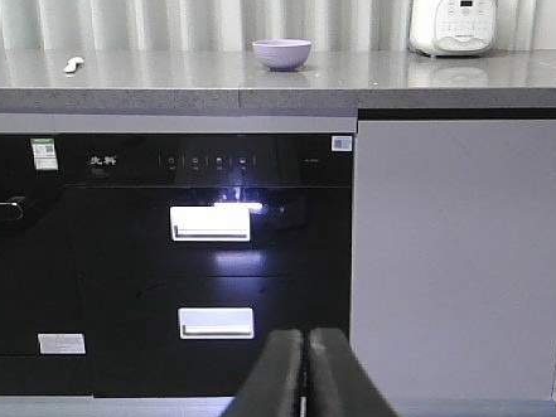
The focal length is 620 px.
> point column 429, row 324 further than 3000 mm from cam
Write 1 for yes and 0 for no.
0
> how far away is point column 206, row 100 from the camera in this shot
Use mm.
About 1194 mm
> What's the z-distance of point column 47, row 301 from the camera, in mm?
About 1379 mm
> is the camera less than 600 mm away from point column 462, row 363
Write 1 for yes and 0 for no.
0
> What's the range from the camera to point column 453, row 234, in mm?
About 1271 mm
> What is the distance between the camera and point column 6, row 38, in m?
About 1.822 m
